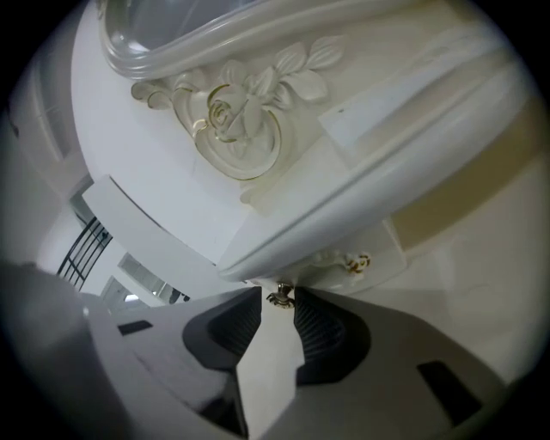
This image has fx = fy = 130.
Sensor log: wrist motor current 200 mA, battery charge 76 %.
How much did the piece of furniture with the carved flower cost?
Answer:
Can't tell from the photo.
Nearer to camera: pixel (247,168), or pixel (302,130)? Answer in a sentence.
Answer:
Weighing pixel (247,168) against pixel (302,130) for camera distance, the nearer is pixel (302,130).
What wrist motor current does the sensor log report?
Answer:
The wrist motor current is 200 mA.
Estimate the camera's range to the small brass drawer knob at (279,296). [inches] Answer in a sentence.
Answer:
The camera is separated from the small brass drawer knob at (279,296) by 4.0 inches.
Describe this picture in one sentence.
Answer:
A wide-angle wrist-camera view shows a gripper with dark ridged pads in front of a small metallic knob on ornate white furniture with a carved rose and gold trim.
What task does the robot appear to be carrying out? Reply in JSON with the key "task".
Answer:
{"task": "grasping a knob on white furniture, possibly to open a drawer"}
